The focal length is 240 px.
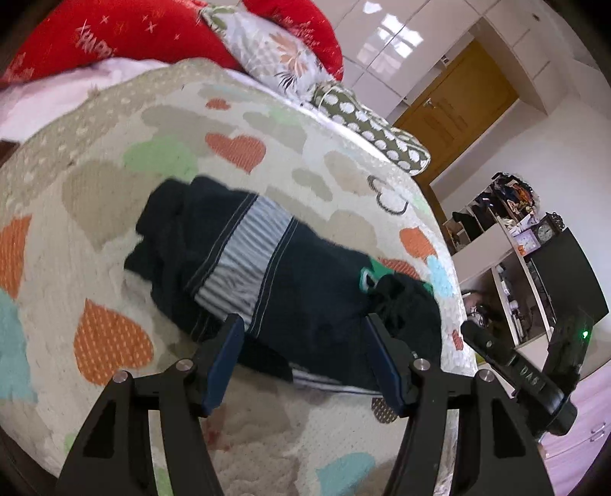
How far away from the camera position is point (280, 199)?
27.9 centimetres

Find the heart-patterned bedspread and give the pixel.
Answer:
(95, 198)

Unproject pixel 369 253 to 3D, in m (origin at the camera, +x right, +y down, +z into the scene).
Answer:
(0.090, -0.004, 0.315)

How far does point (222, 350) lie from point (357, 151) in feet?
1.938

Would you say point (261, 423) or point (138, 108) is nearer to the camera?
point (261, 423)

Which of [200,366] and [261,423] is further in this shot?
[261,423]

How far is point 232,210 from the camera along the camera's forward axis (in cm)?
17.9

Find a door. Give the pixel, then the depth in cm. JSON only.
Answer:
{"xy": [458, 99], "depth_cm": 187.1}

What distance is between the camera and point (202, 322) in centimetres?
13.7

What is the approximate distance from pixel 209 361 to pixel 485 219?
233.7cm

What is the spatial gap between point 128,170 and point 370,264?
29.0 centimetres

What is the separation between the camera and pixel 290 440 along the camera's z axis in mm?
136

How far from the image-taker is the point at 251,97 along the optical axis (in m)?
0.401

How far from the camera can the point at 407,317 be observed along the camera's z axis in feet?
0.692

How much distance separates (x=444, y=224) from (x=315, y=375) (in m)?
2.468

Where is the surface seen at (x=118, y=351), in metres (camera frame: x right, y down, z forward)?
(-0.120, 0.062, 0.108)

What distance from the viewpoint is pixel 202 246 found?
0.495ft

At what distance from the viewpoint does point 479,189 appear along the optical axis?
2069 mm

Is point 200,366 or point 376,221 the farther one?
point 376,221
